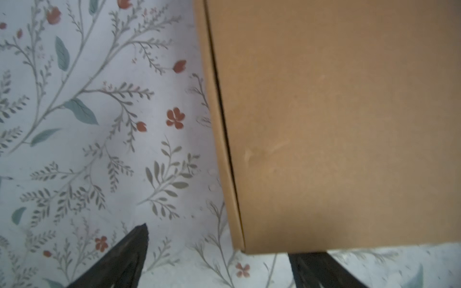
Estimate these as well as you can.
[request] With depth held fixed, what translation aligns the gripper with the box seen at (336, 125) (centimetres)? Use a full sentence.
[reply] Centering the claw on the box seen at (336, 125) means moving it 4.9cm to the right and 6.4cm up.
